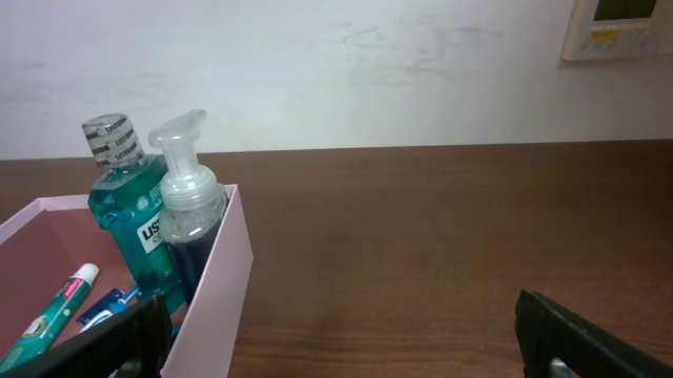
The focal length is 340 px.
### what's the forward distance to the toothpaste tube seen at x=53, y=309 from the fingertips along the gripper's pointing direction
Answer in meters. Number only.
0.150

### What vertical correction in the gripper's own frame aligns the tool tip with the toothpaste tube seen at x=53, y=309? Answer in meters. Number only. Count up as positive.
-0.148

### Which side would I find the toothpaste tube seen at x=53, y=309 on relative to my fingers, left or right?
left

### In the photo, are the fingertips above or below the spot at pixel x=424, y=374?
above

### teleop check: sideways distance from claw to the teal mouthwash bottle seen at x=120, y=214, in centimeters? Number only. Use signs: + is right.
-15.7

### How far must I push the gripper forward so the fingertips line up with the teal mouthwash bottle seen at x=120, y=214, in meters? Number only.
0.144

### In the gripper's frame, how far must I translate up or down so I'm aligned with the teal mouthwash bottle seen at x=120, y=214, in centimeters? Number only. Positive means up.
-5.0

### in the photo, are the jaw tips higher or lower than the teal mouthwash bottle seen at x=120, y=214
lower

